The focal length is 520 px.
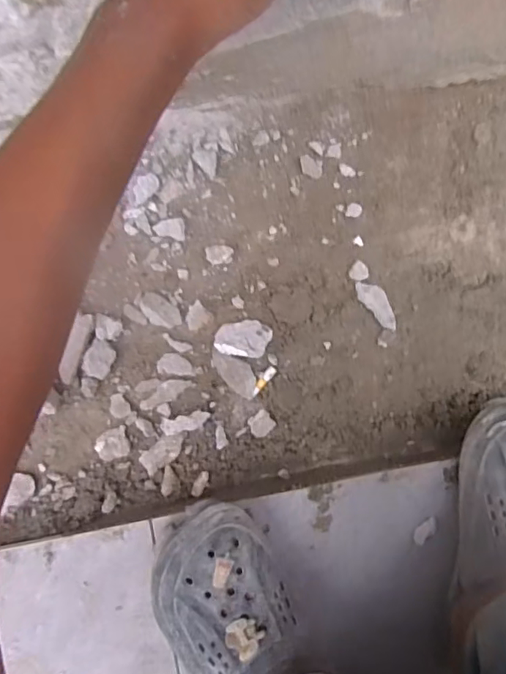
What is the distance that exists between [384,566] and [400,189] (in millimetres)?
348

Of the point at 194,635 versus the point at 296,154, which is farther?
the point at 296,154

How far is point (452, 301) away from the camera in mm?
507

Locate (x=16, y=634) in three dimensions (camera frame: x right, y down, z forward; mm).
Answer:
(-196, 247, 426)

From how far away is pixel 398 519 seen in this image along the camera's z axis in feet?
1.535

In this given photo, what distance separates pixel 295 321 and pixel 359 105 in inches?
8.04

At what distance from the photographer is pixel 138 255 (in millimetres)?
467

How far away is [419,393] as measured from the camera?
1.675ft

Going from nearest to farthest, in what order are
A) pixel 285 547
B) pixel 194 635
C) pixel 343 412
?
pixel 194 635 < pixel 285 547 < pixel 343 412

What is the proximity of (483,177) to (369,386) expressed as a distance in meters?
0.229

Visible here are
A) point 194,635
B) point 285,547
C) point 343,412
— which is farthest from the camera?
point 343,412

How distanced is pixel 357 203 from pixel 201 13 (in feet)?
0.947

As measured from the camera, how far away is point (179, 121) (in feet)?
1.493

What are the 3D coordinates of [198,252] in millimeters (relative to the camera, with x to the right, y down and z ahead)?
(-51, -79, 479)

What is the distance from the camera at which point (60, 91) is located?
0.219m

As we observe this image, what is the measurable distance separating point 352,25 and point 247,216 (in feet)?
0.572

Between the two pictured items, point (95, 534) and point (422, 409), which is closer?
point (95, 534)

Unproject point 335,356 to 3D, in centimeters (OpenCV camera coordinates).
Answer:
(7.8, 1.9, 49.7)

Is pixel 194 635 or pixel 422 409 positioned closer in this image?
pixel 194 635

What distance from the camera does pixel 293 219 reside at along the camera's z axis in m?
0.485

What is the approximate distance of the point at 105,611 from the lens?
1.449 ft

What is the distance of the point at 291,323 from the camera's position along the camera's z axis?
48.6 cm

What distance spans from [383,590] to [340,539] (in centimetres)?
6.1
